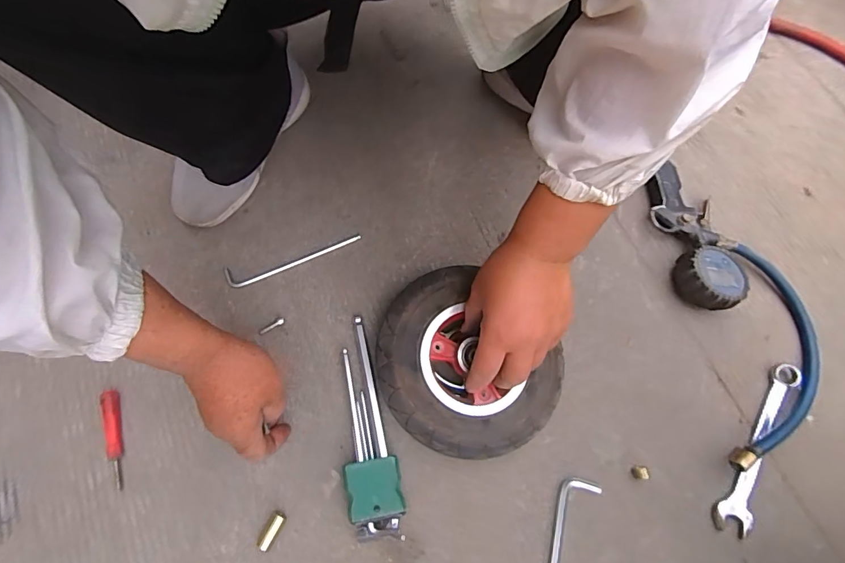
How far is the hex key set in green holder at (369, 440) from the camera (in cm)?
43.3
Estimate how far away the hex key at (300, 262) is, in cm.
50.2
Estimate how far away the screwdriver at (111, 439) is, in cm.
42.3
